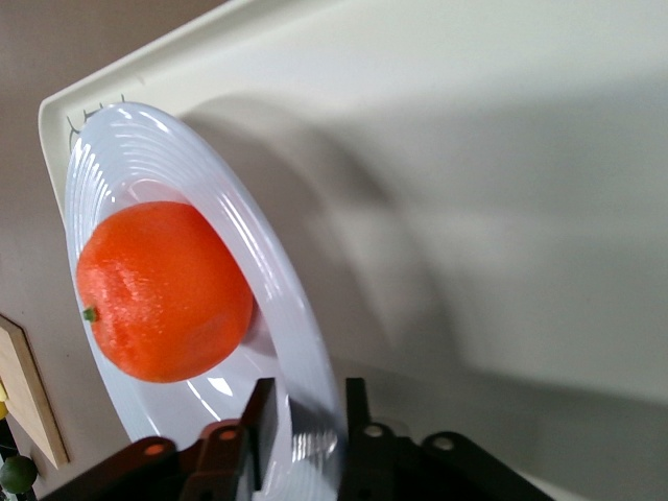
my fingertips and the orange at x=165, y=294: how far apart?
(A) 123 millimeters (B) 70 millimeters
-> (B)
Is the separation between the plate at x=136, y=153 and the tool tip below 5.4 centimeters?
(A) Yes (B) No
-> (B)
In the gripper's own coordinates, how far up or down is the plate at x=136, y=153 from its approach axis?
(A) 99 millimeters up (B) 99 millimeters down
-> (A)
